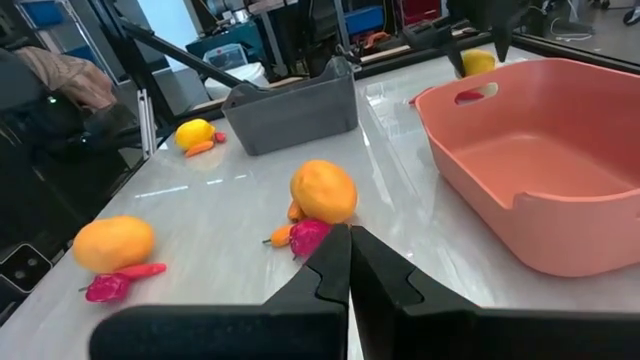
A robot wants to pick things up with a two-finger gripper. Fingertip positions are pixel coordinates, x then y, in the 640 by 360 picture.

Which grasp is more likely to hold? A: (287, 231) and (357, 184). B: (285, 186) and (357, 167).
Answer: A

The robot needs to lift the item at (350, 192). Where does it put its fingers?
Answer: [[286, 199], [363, 195]]

